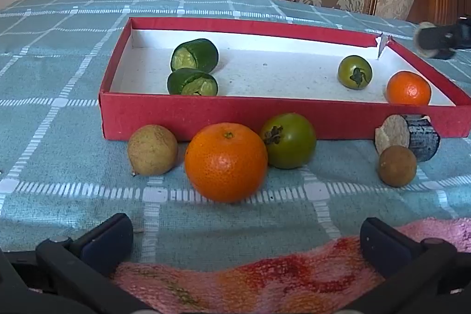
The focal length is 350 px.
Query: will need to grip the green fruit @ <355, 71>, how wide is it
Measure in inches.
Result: 1.3 in.
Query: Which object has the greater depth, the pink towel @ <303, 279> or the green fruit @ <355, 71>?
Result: The green fruit.
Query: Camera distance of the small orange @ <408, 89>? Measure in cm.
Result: 28.4 cm.
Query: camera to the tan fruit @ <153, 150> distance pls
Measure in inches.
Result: 7.0 in.
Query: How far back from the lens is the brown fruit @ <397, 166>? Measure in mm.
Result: 197 mm.
